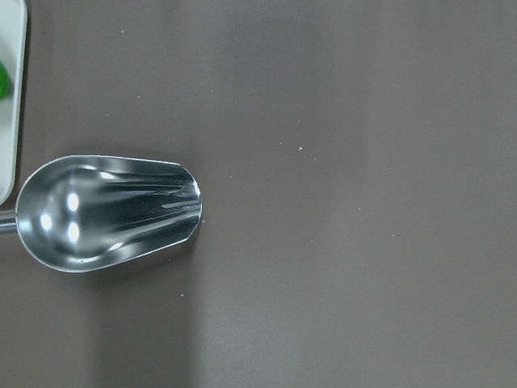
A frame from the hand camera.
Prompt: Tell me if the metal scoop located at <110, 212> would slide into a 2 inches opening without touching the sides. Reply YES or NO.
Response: NO

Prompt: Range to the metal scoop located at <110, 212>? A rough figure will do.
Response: Roughly 33 centimetres from the viewpoint.

